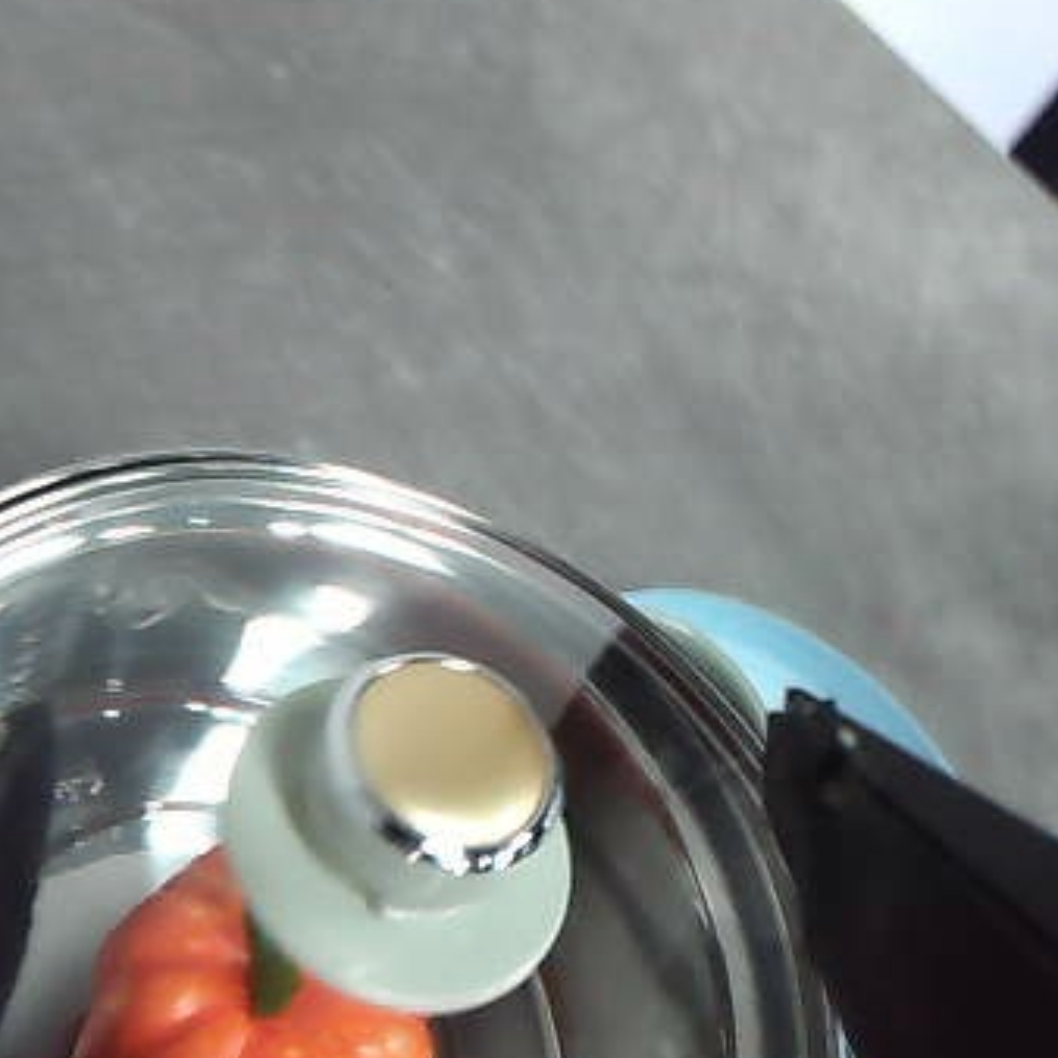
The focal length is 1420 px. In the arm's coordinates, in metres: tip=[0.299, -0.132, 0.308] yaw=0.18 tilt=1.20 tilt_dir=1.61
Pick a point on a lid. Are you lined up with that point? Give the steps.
Lid: at (333, 765)
Spot straight below the gripper: below the picture
Error right in the picture ≈ 0.019 m
Error up in the picture ≈ 0.066 m
Picture right, in the arm's axes = (cos(yaw), sin(yaw)) = (cos(0.18), sin(0.18)) = (0.984, 0.179)
Picture up, in the arm's axes = (-sin(yaw), cos(yaw)) = (-0.179, 0.984)
Move = error right × picture right + error up × picture up = 0.019 × (0.984, 0.179) + 0.066 × (-0.179, 0.984) = (0.007, 0.068) m
Target = tip + move = (0.299, -0.132) + (0.007, 0.068) = (0.306, -0.064) m
Length of the move = √(0.007² + 0.068²) = 0.068 m
Lined up (within 0.02 m)? 0.068 ≥ 0.02, so no
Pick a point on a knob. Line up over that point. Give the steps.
Knob: at (411, 831)
Spot straight below the gripper: below the picture
Error right in the picture ≈ 0.033 m
Error up in the picture ≈ 0.054 m
Picture right, in the arm's axes = (cos(yaw), sin(yaw)) = (cos(0.18), sin(0.18)) = (0.984, 0.179)
Picture up, in the arm's axes = (-sin(yaw), cos(yaw)) = (-0.179, 0.984)
Move = error right × picture right + error up × picture up = 0.033 × (0.984, 0.179) + 0.054 × (-0.179, 0.984) = (0.023, 0.059) m
Target = tip + move = (0.299, -0.132) + (0.023, 0.059) = (0.322, -0.073) m
Length of the move = √(0.023² + 0.059²) = 0.063 m
Lined up already (within 0.02 m)? 0.063 ≥ 0.02, so no
